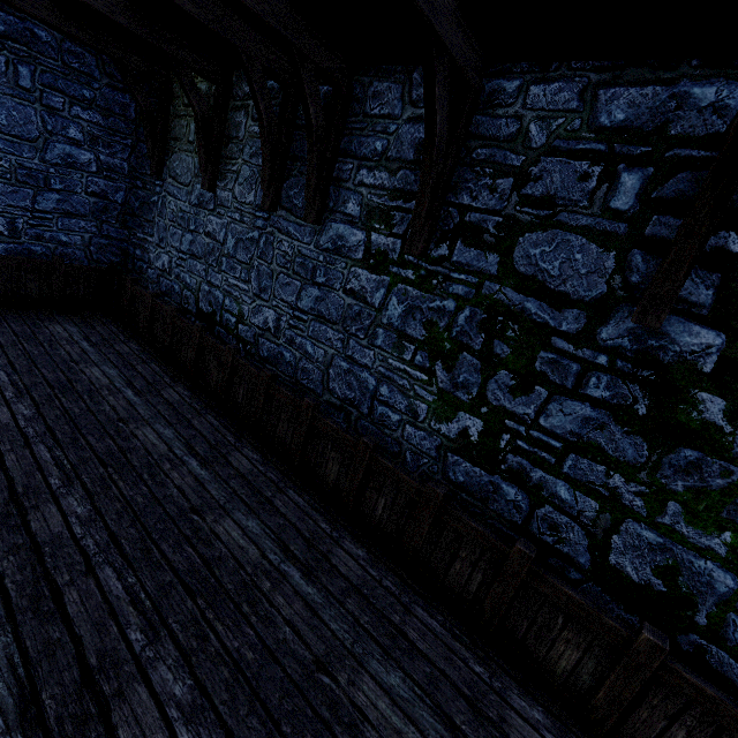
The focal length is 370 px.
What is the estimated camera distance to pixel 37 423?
14.7 ft

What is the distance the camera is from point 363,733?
2592mm

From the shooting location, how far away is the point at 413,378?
4.26 metres

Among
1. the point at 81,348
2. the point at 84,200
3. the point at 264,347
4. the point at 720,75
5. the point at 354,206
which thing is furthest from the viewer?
the point at 84,200

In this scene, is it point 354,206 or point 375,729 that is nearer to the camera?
point 375,729

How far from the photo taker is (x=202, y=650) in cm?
277

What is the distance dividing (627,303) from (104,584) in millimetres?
4835

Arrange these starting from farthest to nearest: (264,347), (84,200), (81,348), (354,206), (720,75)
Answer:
(84,200) → (81,348) → (264,347) → (354,206) → (720,75)

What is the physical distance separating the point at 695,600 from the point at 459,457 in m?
2.10

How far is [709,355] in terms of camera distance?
2734 mm

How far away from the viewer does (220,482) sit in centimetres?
448

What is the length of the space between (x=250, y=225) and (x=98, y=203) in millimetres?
4337

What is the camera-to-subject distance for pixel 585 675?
3.11 m

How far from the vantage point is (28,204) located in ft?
22.6

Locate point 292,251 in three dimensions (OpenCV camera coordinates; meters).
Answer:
(-1.11, -1.69, 5.32)

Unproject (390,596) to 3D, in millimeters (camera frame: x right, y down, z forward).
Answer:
(214, 2281, 3695)

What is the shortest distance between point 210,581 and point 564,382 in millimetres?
3636

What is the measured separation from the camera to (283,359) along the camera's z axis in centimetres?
560

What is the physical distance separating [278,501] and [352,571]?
123cm

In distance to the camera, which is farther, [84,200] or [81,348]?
[84,200]

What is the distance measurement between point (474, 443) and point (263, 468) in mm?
2810

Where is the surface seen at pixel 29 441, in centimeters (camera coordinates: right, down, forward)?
(-385, 82, 418)

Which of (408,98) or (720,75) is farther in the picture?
(408,98)
